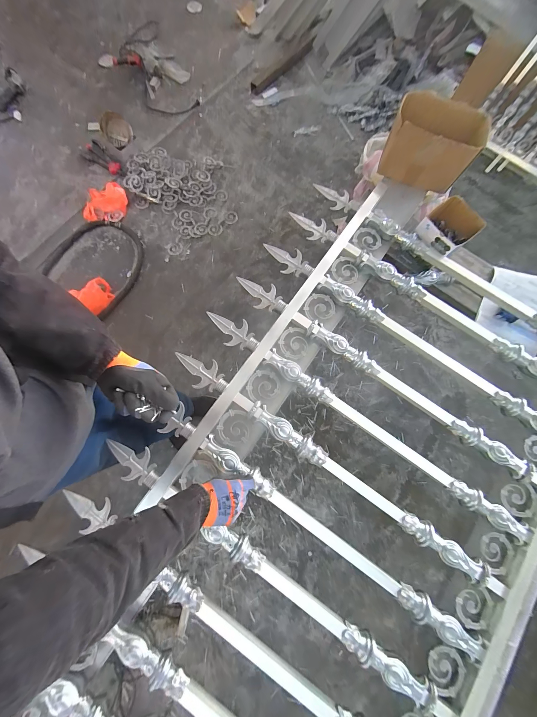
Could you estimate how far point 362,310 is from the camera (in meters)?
0.707

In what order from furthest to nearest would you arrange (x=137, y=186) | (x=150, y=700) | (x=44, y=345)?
(x=137, y=186) → (x=150, y=700) → (x=44, y=345)

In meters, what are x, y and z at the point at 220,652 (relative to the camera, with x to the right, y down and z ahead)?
(-0.206, 1.253, 1.090)

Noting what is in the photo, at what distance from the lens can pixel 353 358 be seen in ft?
2.213

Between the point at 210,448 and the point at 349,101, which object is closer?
the point at 210,448

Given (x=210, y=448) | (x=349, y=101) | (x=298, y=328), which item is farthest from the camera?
(x=349, y=101)

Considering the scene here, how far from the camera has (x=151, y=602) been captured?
1130 mm

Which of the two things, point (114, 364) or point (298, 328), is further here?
point (298, 328)

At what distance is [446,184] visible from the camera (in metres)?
0.823

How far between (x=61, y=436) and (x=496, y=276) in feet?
4.044

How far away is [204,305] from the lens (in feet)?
4.578

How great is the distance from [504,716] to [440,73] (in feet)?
10.909

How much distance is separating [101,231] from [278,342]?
141.7 cm

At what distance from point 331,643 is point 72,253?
2.312 m

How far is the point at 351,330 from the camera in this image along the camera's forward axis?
4.628 feet

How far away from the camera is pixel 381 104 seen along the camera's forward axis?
1.655 metres

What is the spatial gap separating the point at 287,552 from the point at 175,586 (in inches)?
30.52

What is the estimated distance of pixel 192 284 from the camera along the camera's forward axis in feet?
4.706

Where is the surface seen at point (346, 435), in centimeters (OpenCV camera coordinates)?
(39.8, 39.3, 129.8)

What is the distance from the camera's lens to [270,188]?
5.203 ft

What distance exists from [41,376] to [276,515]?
1147 millimetres

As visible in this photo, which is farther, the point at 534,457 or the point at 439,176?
the point at 439,176

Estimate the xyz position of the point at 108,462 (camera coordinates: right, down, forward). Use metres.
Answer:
(-0.415, 0.271, 0.663)
